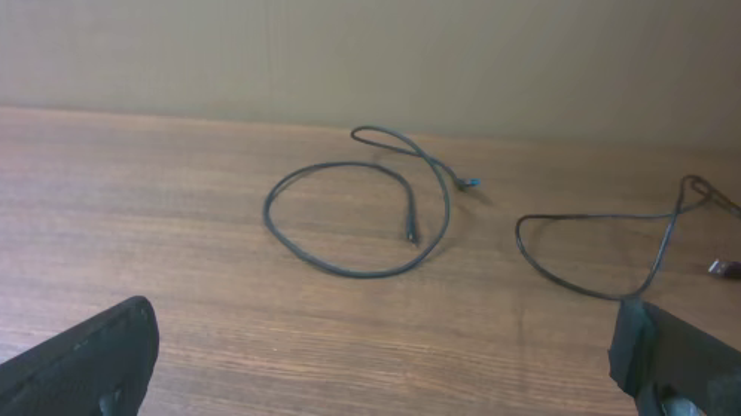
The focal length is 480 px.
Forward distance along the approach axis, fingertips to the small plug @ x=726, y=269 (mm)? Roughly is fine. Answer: 245 mm
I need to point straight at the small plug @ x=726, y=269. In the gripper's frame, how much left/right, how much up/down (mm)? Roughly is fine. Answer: right by 272 mm, down by 183 mm
